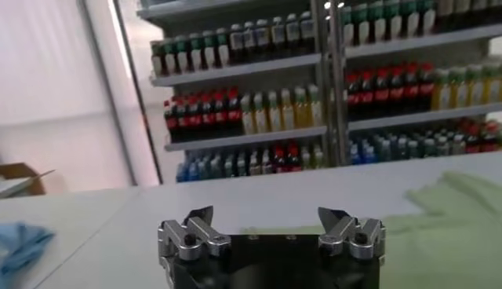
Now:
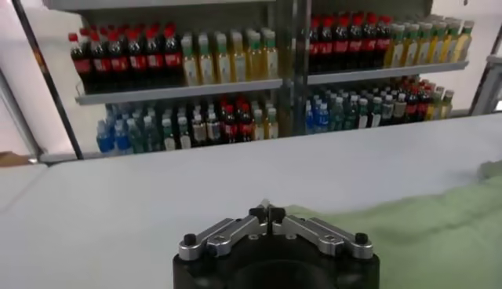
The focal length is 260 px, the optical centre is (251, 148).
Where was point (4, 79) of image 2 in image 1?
[121, 135]
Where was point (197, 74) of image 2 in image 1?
[253, 125]
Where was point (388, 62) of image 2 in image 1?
[436, 105]
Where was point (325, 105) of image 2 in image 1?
[371, 148]
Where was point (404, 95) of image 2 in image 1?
[461, 136]
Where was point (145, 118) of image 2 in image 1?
[212, 162]
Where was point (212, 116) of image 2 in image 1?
[266, 159]
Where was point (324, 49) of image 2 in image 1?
[364, 98]
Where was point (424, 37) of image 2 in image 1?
[474, 78]
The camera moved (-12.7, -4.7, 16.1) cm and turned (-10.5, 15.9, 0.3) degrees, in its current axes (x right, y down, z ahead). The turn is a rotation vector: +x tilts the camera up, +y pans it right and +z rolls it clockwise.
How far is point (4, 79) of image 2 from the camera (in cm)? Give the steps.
Same point in image 1: (121, 135)
Lens distortion: small
With the camera's turn undone = (121, 135) rotated by (10.5, -15.9, -0.3) degrees = (6, 79)
Shift in x = 6 - 4 = 2 px, too small to triangulate
Depth ~ 152.7 cm
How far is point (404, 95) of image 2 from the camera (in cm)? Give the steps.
Same point in image 1: (461, 136)
Lens distortion: small
With the camera's turn undone = (461, 136) rotated by (10.5, -15.9, -0.3) degrees = (365, 92)
Shift in x = 365 - 404 = -39 px
Pixels from centre = 365 - 251 = 114 px
Depth = (focal length * move right - pixels from centre * move ahead) / shift = (260 * (-12.7) - 114 * 16.1) / (-39) = (-3302 - 1835.4) / (-39) = -5137.4 / (-39) = 131.7 cm
